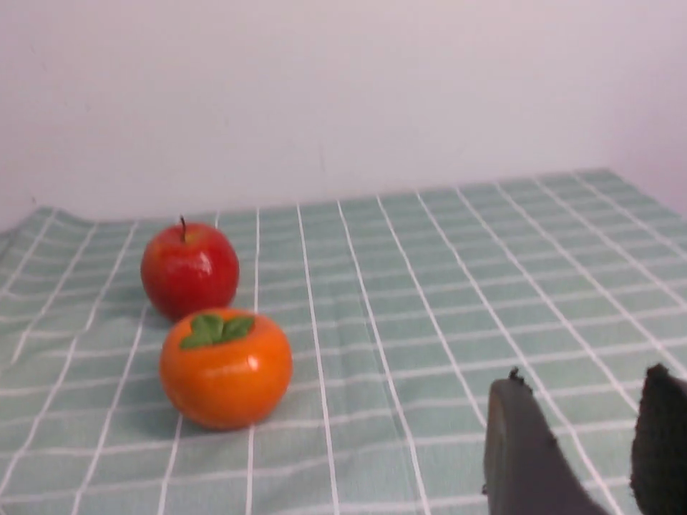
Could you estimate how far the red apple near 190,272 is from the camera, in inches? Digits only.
19.9

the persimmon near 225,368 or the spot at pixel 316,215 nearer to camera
persimmon near 225,368

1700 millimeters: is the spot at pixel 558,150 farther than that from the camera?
No.

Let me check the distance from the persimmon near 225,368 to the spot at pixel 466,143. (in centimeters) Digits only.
49.9

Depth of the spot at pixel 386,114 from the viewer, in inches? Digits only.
29.9

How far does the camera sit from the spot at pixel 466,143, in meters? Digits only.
0.784

